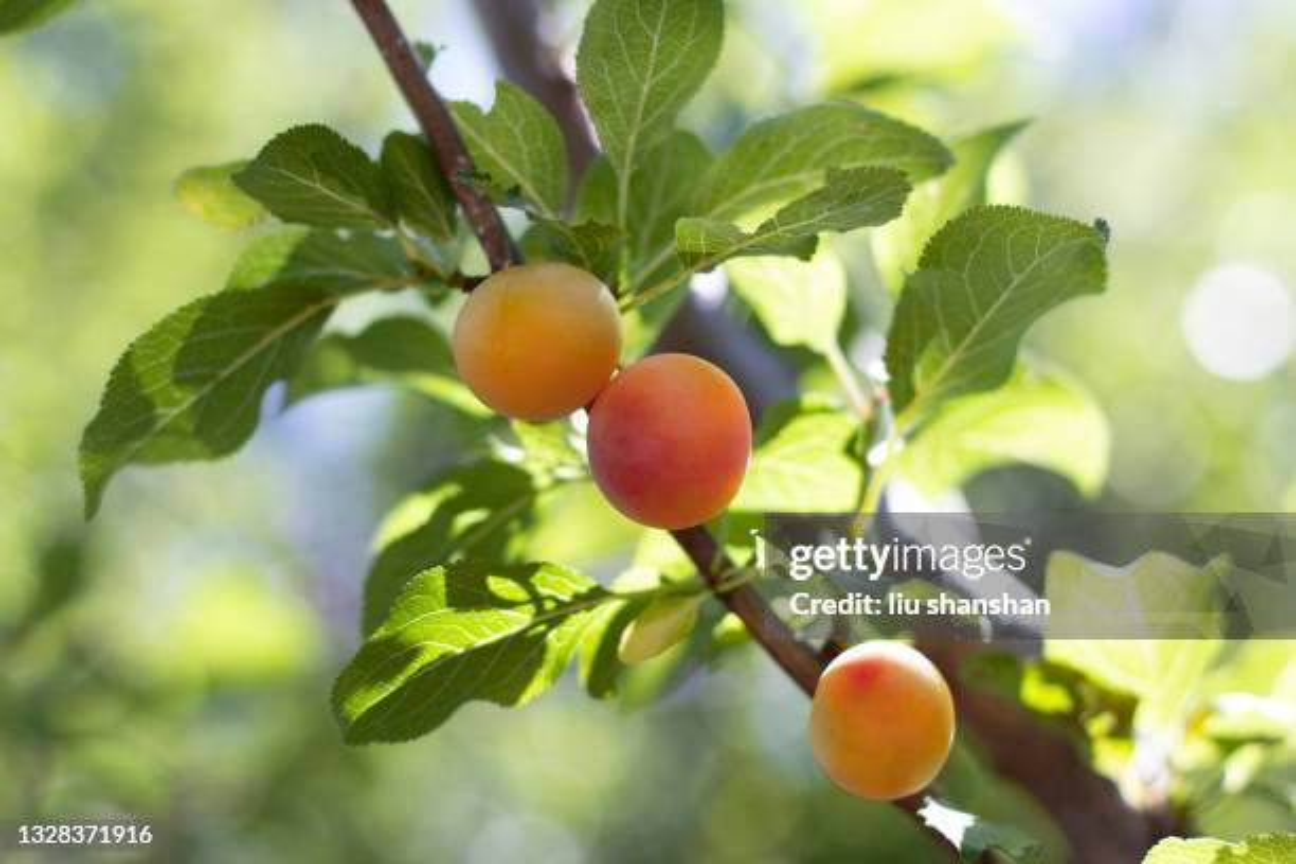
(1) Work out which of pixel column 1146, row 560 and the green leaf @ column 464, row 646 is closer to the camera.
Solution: the green leaf @ column 464, row 646
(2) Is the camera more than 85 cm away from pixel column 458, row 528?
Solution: no
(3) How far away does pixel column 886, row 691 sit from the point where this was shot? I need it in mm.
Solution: 294 mm
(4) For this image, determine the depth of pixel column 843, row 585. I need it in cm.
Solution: 32.2 cm
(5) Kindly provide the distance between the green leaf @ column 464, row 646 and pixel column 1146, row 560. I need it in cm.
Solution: 13.1 cm
